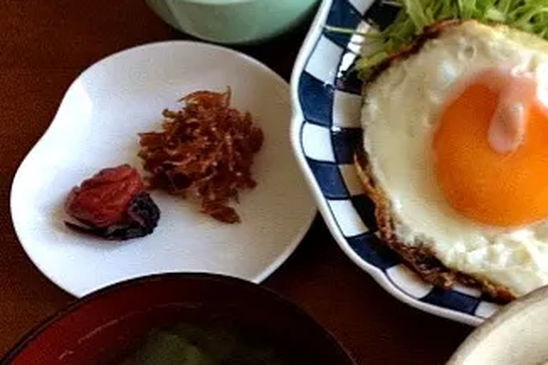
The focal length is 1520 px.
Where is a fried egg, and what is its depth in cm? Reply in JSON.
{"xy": [510, 158], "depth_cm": 49.2}
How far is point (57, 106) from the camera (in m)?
0.52
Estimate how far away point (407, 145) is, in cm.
50.9
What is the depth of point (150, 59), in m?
0.53
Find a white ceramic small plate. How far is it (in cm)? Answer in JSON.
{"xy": [113, 142], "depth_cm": 52.1}
